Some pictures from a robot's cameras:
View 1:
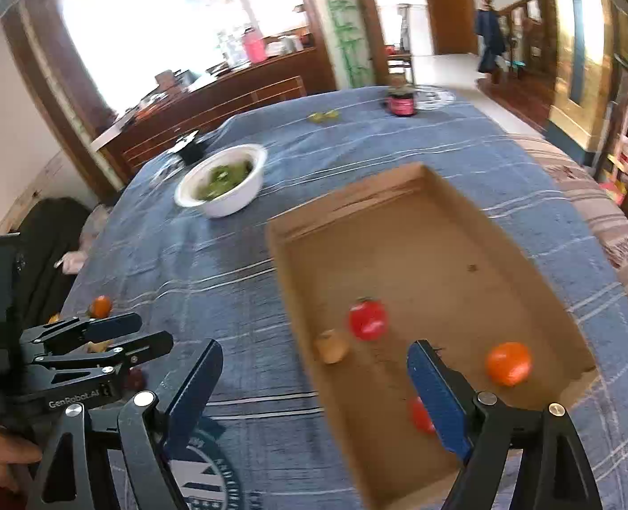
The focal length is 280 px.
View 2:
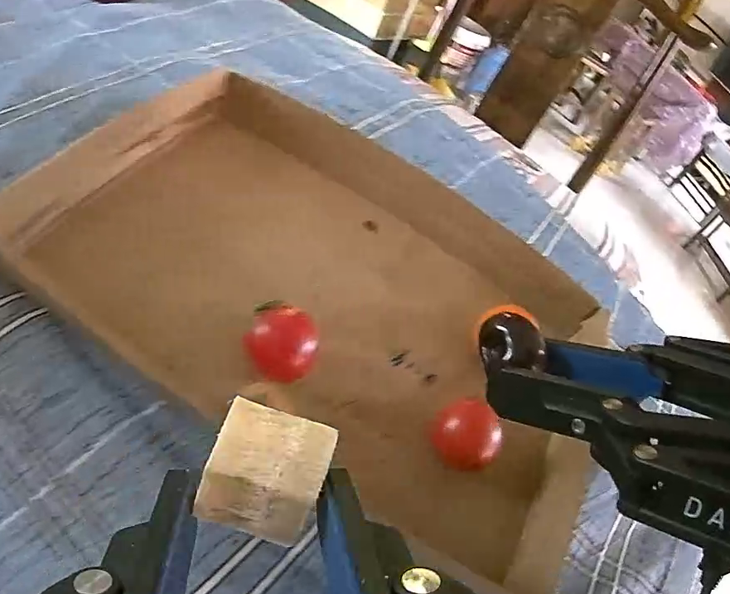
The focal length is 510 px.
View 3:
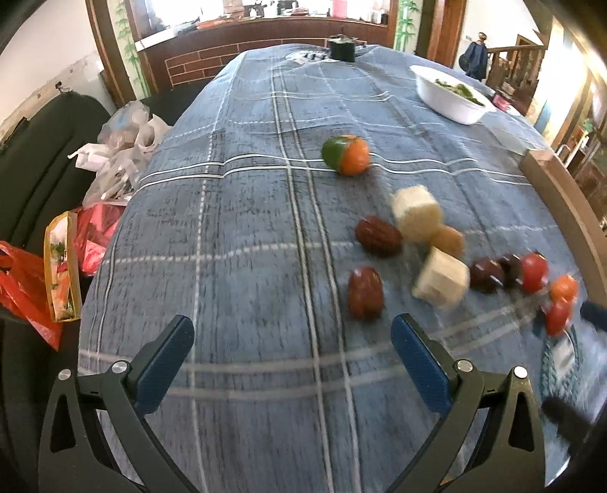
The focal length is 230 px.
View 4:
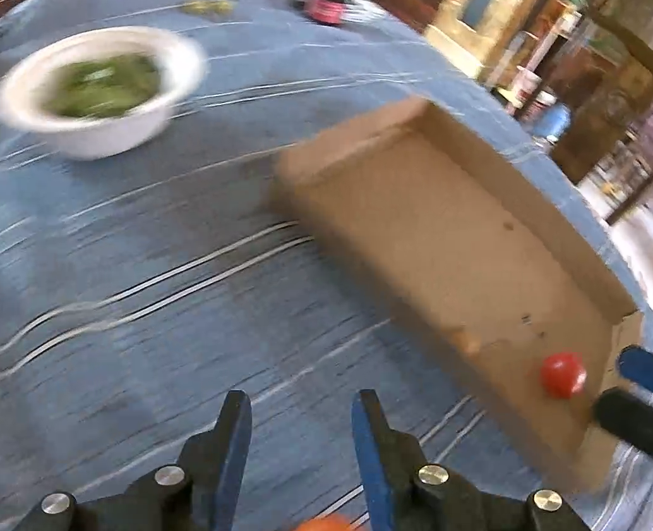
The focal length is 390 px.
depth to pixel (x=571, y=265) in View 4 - 33 cm.
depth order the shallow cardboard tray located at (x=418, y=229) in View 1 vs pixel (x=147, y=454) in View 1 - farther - The shallow cardboard tray located at (x=418, y=229) in View 1.
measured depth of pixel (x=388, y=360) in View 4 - 22 cm.
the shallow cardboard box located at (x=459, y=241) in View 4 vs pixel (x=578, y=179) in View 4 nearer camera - The shallow cardboard box located at (x=459, y=241) in View 4.
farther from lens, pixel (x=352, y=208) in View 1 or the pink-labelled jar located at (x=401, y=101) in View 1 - The pink-labelled jar located at (x=401, y=101) in View 1.
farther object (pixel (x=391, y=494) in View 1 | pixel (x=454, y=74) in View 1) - Pixel (x=454, y=74) in View 1.
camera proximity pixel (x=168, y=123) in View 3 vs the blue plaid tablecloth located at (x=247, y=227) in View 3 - The blue plaid tablecloth located at (x=247, y=227) in View 3.
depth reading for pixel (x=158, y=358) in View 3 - 7 cm.
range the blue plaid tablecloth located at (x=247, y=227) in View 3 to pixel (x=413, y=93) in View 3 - 37 cm.
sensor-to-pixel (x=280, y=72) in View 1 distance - 96 cm.
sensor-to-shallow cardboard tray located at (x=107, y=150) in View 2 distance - 25 cm.
